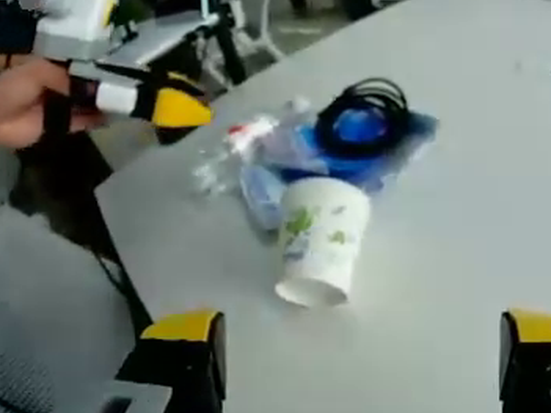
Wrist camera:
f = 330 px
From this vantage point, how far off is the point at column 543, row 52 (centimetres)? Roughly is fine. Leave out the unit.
39
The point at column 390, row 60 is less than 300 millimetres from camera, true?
No
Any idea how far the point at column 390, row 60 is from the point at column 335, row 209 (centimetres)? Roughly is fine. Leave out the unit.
41
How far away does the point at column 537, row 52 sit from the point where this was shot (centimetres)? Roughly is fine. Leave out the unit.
40
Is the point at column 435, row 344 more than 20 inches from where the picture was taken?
No
